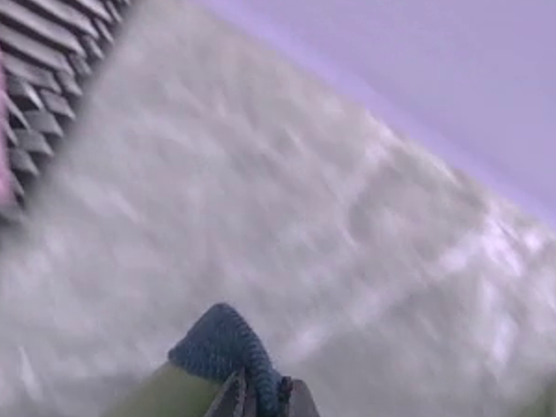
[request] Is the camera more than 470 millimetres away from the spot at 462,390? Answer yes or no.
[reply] No.
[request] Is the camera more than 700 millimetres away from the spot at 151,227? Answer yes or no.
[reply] No.
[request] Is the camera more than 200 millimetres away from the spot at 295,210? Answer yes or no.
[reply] Yes.
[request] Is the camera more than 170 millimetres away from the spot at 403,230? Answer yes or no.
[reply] Yes.
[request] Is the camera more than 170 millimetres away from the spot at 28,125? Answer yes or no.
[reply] Yes.
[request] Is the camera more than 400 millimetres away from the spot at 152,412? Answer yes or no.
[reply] No.
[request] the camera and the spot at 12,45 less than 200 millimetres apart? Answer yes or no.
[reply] No.
